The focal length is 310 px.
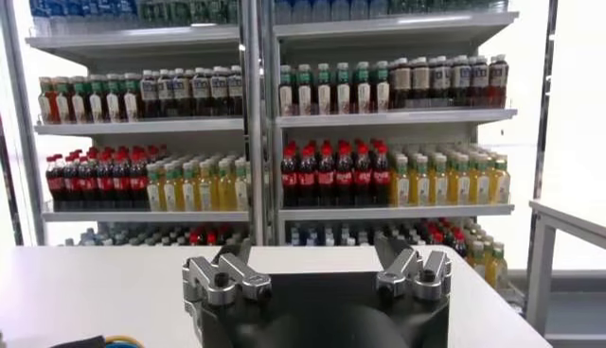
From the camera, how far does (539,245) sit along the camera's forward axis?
98.2 centimetres

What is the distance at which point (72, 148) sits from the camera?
179.4cm

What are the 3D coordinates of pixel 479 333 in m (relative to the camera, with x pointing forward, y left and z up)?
(0.406, -0.225, -0.203)

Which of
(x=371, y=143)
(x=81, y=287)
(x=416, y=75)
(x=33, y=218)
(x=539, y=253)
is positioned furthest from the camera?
(x=33, y=218)

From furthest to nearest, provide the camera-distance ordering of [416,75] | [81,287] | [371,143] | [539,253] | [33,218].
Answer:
[33,218] → [371,143] → [416,75] → [539,253] → [81,287]

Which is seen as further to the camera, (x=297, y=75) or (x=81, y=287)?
(x=297, y=75)

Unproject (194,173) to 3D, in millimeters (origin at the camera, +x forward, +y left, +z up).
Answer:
(1257, 449, 17)

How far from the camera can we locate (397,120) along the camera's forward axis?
1.15m

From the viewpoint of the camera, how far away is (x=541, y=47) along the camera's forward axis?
140.6cm

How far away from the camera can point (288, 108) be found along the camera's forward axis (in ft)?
3.91

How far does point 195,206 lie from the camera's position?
125.0cm

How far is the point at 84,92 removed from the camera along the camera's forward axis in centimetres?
125.9

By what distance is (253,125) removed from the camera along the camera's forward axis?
107.3 cm

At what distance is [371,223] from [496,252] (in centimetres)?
48.4

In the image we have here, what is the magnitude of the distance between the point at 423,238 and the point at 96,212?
4.344 ft

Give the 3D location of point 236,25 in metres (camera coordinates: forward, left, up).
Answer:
(1.165, 0.262, 0.569)

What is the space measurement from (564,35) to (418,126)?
0.78 meters

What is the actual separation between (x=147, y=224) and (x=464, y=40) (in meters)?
1.66

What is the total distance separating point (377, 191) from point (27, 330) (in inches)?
40.14

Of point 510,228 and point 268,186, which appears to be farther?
point 510,228

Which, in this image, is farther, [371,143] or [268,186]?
[371,143]

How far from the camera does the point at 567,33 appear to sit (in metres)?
1.42

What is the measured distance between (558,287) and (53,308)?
7.431ft
